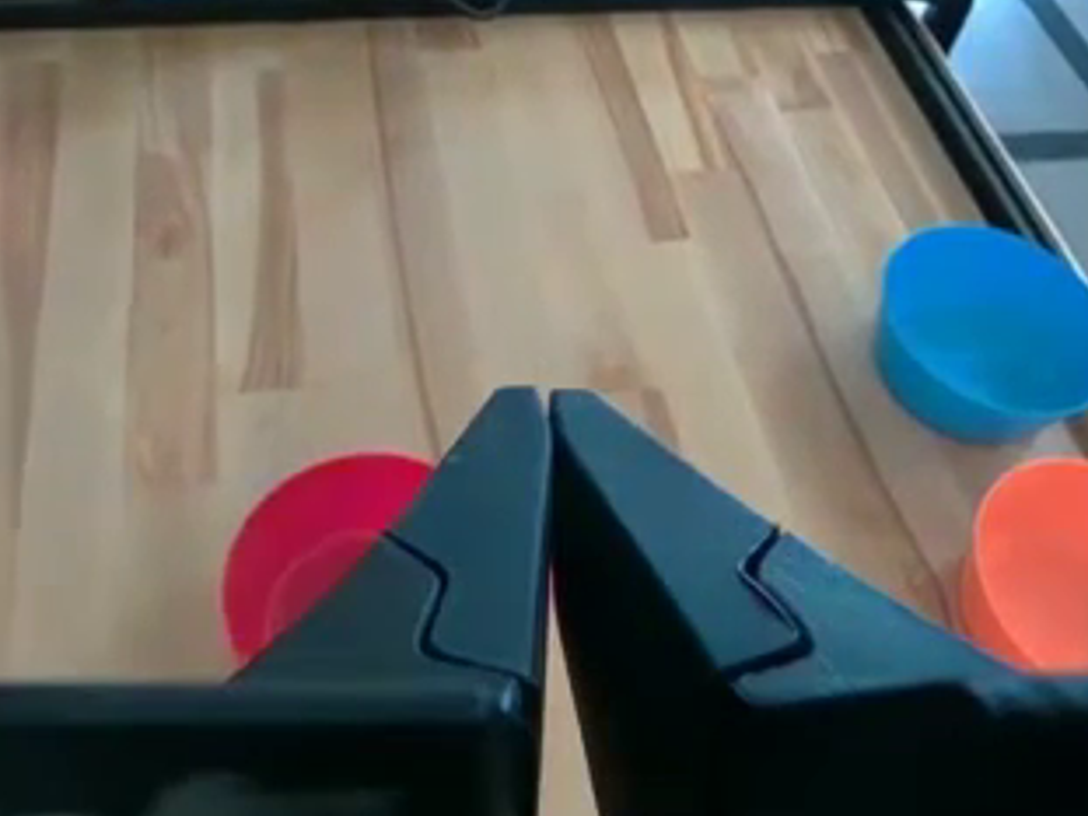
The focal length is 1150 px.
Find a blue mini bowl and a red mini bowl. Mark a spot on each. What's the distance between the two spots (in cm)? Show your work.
Blue mini bowl: pixel (995, 337), depth ≈ 60.3 cm
Red mini bowl: pixel (323, 513), depth ≈ 49.2 cm
Gap in the image plane ≈ 34.9 cm
Depth gap = 60.3 − 49.2 = 11.1 cm
Straight-line distance = √(gap in the image plane² + depth gap²) = √(34.9² + 11.1²) = 36.6 cm
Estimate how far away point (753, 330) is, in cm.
60.9
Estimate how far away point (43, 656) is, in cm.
46.5
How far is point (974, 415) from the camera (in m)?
0.546
